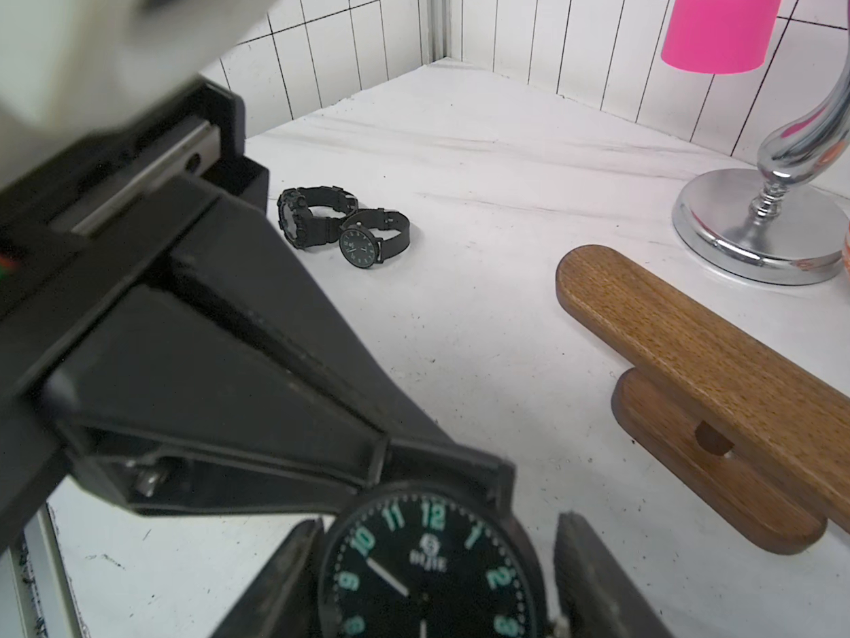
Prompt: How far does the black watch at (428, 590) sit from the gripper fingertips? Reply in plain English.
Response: roughly 2.4 cm

